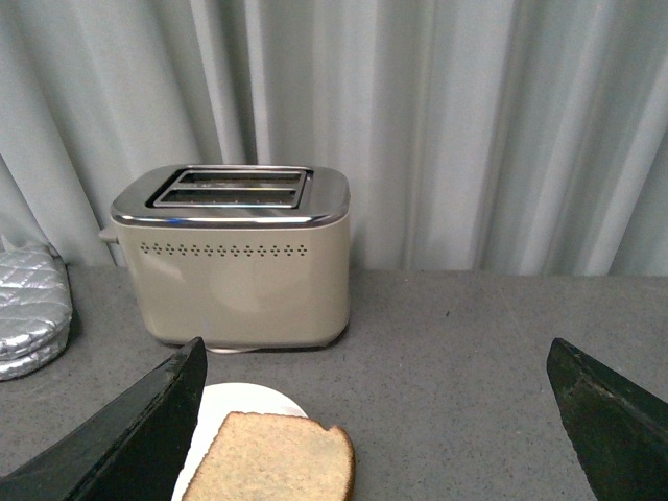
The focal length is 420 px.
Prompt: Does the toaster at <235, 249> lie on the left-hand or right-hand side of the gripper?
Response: Left, that's it.

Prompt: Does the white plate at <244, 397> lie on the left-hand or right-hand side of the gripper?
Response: Left, that's it.

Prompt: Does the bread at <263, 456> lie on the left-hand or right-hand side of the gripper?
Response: Left, that's it.

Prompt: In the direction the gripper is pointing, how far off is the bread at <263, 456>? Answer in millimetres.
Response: It's 149mm.

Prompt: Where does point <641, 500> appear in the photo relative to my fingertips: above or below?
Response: In the photo, point <641, 500> is below the fingertips.

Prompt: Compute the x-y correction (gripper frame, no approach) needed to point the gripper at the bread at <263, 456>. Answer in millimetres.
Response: The in-plane displacement from the gripper axis to the bread at <263, 456> amounts to 70mm to the left and 263mm down.

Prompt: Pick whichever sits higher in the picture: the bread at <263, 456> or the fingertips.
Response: In the picture, the fingertips appear higher than the bread at <263, 456>.

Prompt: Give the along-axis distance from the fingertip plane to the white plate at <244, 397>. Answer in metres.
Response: Close to 0.221m.

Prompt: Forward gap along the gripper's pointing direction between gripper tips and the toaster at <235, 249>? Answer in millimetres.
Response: The toaster at <235, 249> is 286mm ahead.

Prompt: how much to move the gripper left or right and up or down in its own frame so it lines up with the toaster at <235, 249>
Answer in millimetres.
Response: Move the gripper 108mm to the left and 133mm down.

